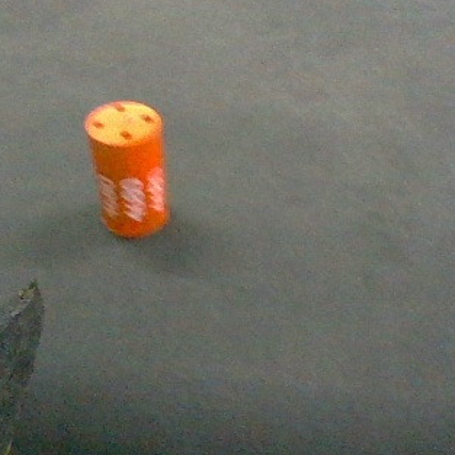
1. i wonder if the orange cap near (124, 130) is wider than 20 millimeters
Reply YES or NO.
YES
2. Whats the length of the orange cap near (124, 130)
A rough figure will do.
90 millimeters
